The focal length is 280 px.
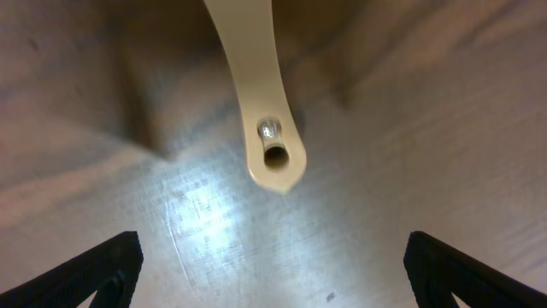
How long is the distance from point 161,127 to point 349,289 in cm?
14.4

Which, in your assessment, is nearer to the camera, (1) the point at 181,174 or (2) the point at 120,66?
(2) the point at 120,66

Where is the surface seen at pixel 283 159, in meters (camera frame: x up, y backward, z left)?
(-0.003, -0.116, -0.005)

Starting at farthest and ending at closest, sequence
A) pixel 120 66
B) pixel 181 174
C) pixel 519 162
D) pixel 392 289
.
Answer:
pixel 392 289 > pixel 519 162 > pixel 181 174 > pixel 120 66

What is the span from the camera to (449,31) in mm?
118

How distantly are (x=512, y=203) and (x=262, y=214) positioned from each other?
0.480ft

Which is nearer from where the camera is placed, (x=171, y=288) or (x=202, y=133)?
(x=202, y=133)

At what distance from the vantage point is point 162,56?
0.11 meters

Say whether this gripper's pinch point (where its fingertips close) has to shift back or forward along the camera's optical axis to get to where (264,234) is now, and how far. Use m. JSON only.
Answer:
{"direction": "forward", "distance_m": 0.051}

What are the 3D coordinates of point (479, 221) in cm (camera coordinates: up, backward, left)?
(-4.0, -16.2, -12.3)

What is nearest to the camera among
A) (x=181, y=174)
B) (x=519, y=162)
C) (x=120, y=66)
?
(x=120, y=66)

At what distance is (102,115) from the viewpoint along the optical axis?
0.11 metres

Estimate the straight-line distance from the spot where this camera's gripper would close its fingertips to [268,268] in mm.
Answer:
67

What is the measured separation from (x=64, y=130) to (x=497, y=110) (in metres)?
0.20

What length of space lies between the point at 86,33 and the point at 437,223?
0.19 m

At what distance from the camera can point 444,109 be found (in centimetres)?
13.1

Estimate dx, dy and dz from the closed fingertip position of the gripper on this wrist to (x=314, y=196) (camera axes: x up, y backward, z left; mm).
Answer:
(13, -46, -22)

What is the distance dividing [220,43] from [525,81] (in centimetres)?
14.3

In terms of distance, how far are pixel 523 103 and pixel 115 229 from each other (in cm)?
20.9

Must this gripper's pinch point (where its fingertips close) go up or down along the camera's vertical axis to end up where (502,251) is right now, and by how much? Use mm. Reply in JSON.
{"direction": "down", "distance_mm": 28}

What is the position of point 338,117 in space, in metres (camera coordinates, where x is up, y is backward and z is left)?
(0.016, -0.126, -0.031)

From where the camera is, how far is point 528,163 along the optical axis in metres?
0.15

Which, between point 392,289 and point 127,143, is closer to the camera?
point 127,143

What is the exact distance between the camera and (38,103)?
0.11 m

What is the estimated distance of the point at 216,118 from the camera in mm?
119

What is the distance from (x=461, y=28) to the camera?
0.12m

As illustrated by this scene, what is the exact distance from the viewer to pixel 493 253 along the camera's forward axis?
0.573 ft
